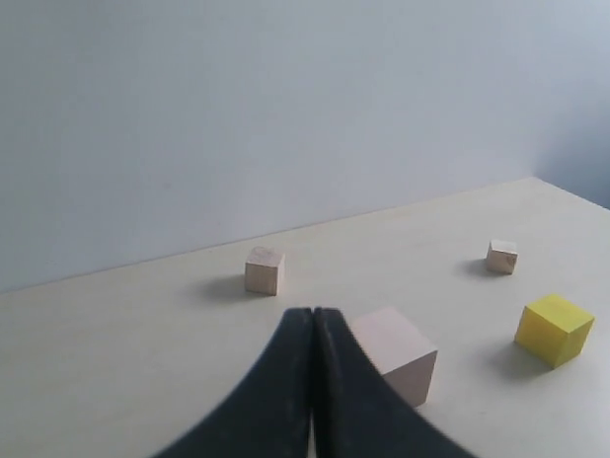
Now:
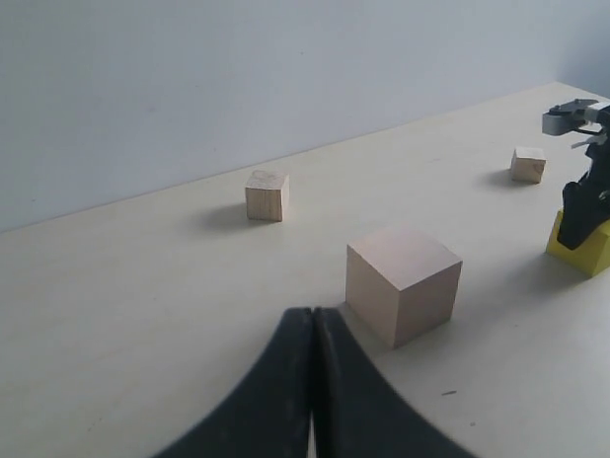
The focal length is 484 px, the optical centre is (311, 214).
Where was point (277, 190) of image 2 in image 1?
[275, 267]
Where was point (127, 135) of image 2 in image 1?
[142, 208]
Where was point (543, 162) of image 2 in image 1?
[515, 256]
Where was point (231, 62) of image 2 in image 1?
[241, 149]
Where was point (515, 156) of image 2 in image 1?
[491, 248]
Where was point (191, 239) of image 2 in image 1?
[192, 308]
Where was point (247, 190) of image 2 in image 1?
[247, 265]
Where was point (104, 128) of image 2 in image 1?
[121, 201]
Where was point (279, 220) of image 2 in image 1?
[274, 294]
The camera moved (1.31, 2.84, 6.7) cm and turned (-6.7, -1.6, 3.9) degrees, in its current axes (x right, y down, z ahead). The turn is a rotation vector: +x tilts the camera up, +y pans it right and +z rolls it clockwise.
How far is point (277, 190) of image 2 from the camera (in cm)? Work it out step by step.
In image 1: (275, 267)
Lens distortion: small
Corrected for the turn = (275, 267) rotated by (6.7, 1.6, -3.9) degrees = (290, 212)
Shift in y = 212 - 190 = 22 px
Pixels from centre = 212 - 214 = -2 px
Depth = (focal length × move down - pixels from centre × move ahead) / shift = (484 × 2.84 - (-2) × 6.7) / 22 = (1374.56 - (-13.4)) / 22 = 1387.96 / 22 = 63.1 cm
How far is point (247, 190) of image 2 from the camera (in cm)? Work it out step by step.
In image 1: (247, 265)
Lens distortion: small
Corrected for the turn = (247, 265) rotated by (6.7, 1.6, -3.9) degrees = (263, 212)
Shift in y = 212 - 190 = 22 px
Pixels from centre = 212 - 214 = -2 px
Depth = (focal length × move down - pixels from centre × move ahead) / shift = (484 × 2.84 - (-2) × 6.7) / 22 = (1374.56 - (-13.4)) / 22 = 1387.96 / 22 = 63.1 cm
